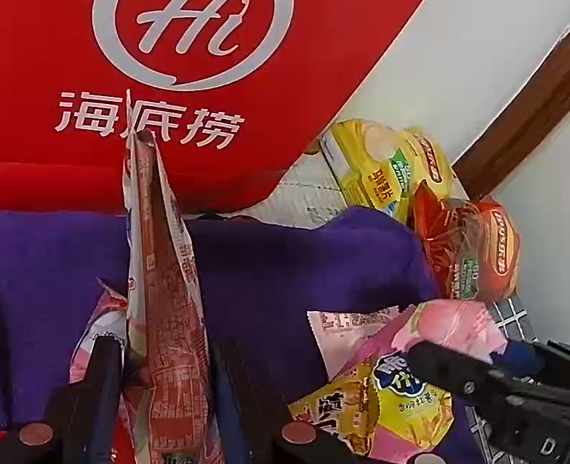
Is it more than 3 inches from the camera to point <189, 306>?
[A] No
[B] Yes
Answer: B
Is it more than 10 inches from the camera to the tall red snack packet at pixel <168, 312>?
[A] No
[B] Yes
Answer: A
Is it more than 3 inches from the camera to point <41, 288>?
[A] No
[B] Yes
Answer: B
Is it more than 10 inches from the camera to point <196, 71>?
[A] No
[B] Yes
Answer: A
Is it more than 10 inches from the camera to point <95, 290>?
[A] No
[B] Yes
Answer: A
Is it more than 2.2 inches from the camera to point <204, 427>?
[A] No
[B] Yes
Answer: B
